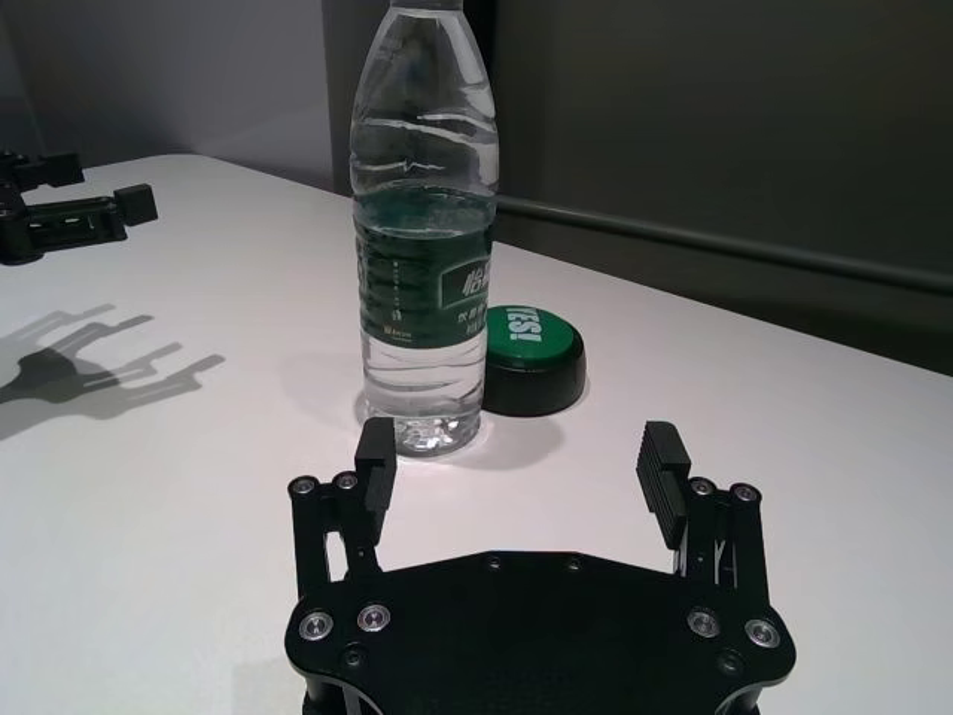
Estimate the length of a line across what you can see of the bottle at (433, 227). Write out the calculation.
Actual size ≈ 5.6 cm
Edge pixels: (356, 227), (489, 227)
Size in the image = 489 - 356 = 133 px
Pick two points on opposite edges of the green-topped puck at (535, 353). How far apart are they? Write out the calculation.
Actual size ≈ 6.5 cm
Edge pixels: (533, 415), (538, 308)
Size in the image = √((538 - 533)² + (415 - 308)²) = 107 px
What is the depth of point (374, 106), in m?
0.22
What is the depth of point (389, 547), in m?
0.26
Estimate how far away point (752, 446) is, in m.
0.33
